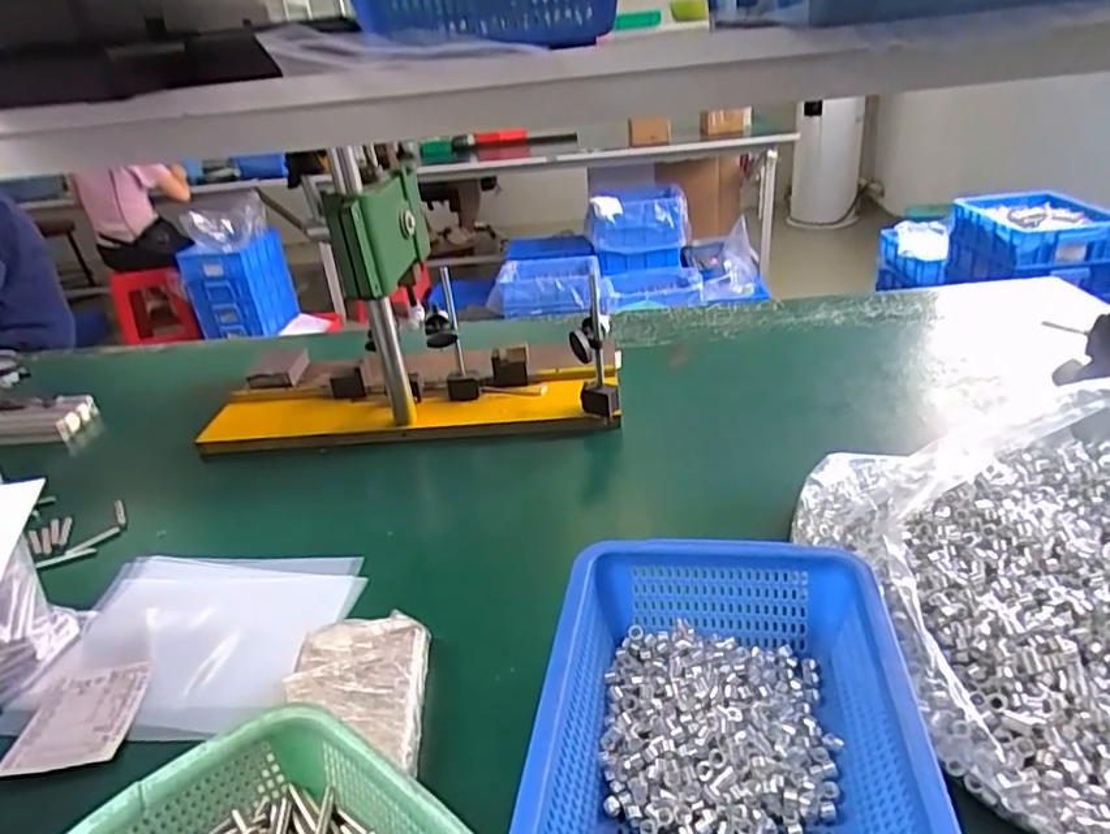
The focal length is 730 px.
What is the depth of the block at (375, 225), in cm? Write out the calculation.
Edges: (365, 185), (389, 296)
Physical size ≈ 14.8 cm
Size in pixels = sqrt((389 - 365)^2 + (296 - 185)^2) = 114 px
Distance = focal length * physical size / size in pixels = 730 * 14.8 / 114 = 94.8 cm
